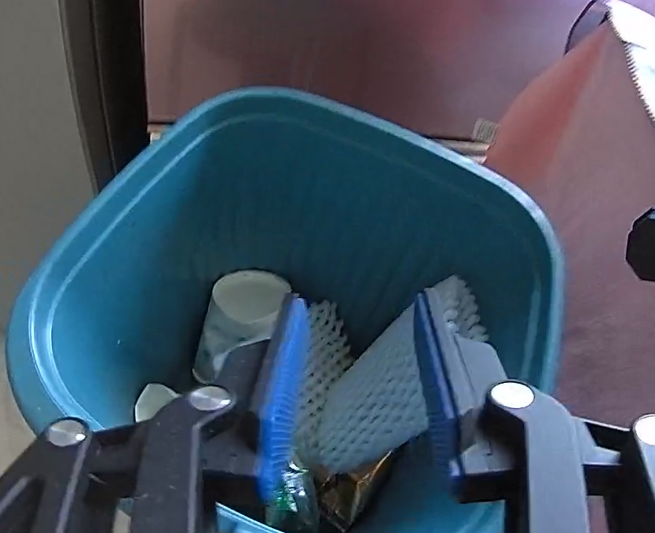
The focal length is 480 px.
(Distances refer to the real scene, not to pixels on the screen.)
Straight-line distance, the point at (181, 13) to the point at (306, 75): 15.6 centimeters.
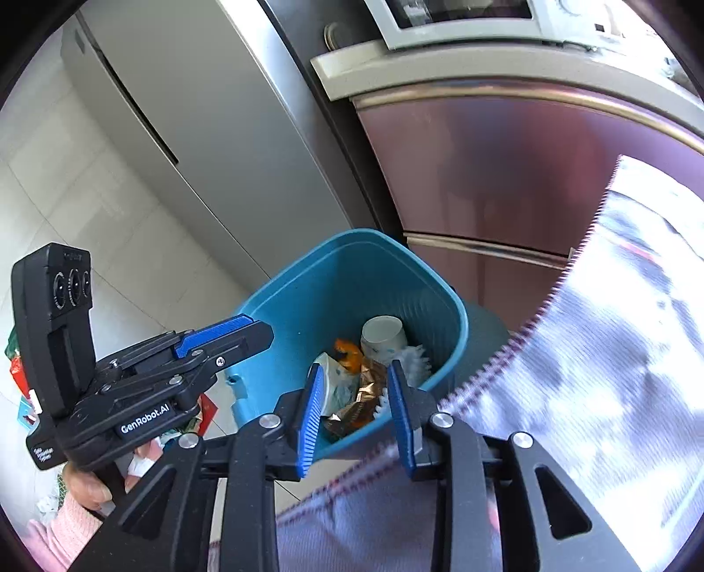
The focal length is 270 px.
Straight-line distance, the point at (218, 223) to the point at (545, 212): 91.6 centimeters.
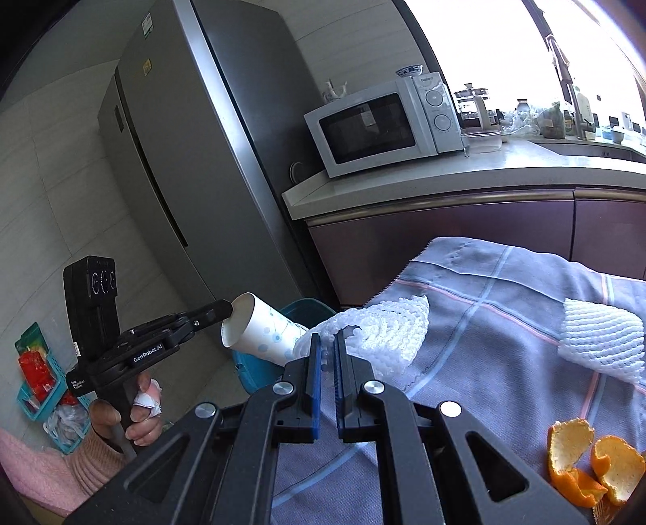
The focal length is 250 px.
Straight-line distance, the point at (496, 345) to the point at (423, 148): 59.4 centimeters.
